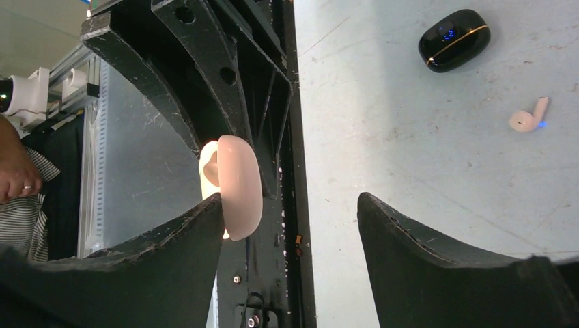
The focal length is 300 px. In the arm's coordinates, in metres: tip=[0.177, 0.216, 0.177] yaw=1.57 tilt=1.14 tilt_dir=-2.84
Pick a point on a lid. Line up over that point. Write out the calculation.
Lid: pixel (239, 184)
Where the gripper would land: (387, 205)
Offset right in the picture ≈ -0.015 m
Offset up in the picture ≈ 0.007 m
Picture right, in the arm's axes = (cos(yaw), sin(yaw)) = (cos(1.57), sin(1.57)) = (0.001, 1.000)
Picture up, in the arm's axes = (-sin(yaw), cos(yaw)) = (-1.000, 0.001)
Move = offset right · picture right + offset up · picture up = -0.015 · (0.001, 1.000) + 0.007 · (-1.000, 0.001) = (-0.007, -0.015) m
New position = tip + move = (0.177, 0.216) + (-0.007, -0.015) = (0.170, 0.201) m
Distance to move = √((-0.007)² + (-0.015)²) = 0.017 m
Lined up to begin with (within 0.02 m)? 0.017 < 0.02, so yes
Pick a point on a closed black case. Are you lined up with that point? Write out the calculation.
Closed black case: pixel (455, 39)
Where the gripper would land: (387, 205)
Offset right in the picture ≈ 0.075 m
Offset up in the picture ≈ 0.137 m
Picture right, in the arm's axes = (cos(yaw), sin(yaw)) = (cos(1.57), sin(1.57)) = (0.001, 1.000)
Picture up, in the arm's axes = (-sin(yaw), cos(yaw)) = (-1.000, 0.001)
Move = offset right · picture right + offset up · picture up = 0.075 · (0.001, 1.000) + 0.137 · (-1.000, 0.001) = (-0.137, 0.075) m
New position = tip + move = (0.177, 0.216) + (-0.137, 0.075) = (0.040, 0.291) m
Distance to move = √((-0.137)² + 0.075²) = 0.156 m
Lined up (within 0.02 m)? 0.156 ≥ 0.02, so no
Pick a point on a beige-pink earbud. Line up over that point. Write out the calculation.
Beige-pink earbud: pixel (528, 119)
Where the gripper would land: (387, 205)
Offset right in the picture ≈ 0.117 m
Offset up in the picture ≈ 0.062 m
Picture right, in the arm's axes = (cos(yaw), sin(yaw)) = (cos(1.57), sin(1.57)) = (0.001, 1.000)
Picture up, in the arm's axes = (-sin(yaw), cos(yaw)) = (-1.000, 0.001)
Move = offset right · picture right + offset up · picture up = 0.117 · (0.001, 1.000) + 0.062 · (-1.000, 0.001) = (-0.062, 0.117) m
New position = tip + move = (0.177, 0.216) + (-0.062, 0.117) = (0.115, 0.333) m
Distance to move = √((-0.062)² + 0.117²) = 0.132 m
Lined up to begin with (within 0.02 m)? 0.132 ≥ 0.02, so no
